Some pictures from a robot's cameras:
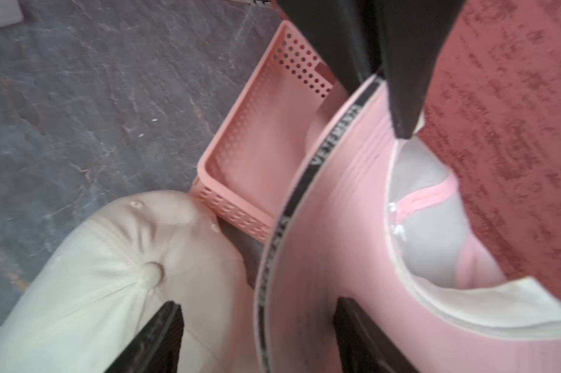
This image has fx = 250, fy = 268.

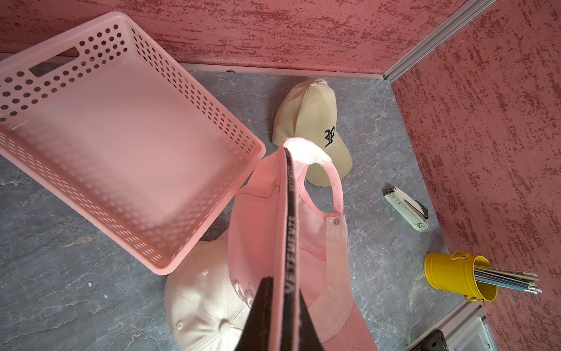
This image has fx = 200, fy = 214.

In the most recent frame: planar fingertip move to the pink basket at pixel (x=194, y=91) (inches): 6.2 to the left; 1.9 up
